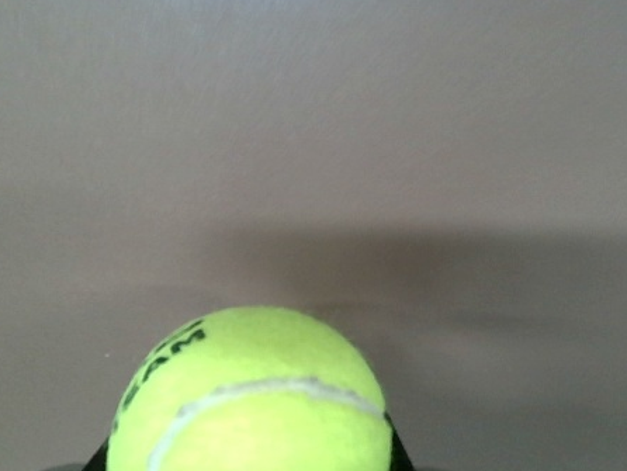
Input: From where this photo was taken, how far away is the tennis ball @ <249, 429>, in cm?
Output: About 10.5 centimeters.
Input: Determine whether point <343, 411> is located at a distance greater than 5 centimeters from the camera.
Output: Yes.
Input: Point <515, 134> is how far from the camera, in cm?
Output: About 24.5 centimeters.
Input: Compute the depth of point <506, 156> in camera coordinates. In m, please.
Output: About 0.245 meters.
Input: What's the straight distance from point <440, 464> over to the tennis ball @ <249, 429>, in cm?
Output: About 19.9 centimeters.
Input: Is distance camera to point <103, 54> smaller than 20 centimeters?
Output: No.
